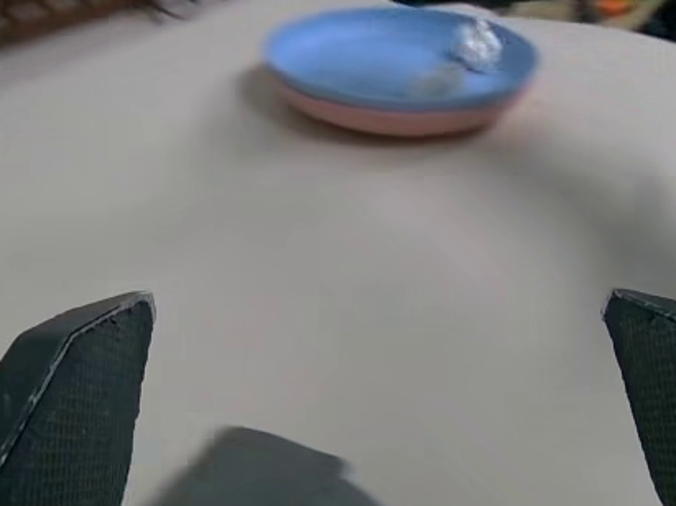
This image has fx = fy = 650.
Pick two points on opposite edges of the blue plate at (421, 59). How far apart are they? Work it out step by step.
Physical size ≈ 18.8 cm
Opposite edges: (267, 59), (537, 59)
Size in pixels = 537 - 267 = 270 px
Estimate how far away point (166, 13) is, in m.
0.639
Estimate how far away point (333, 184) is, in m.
0.368
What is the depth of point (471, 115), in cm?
39.5
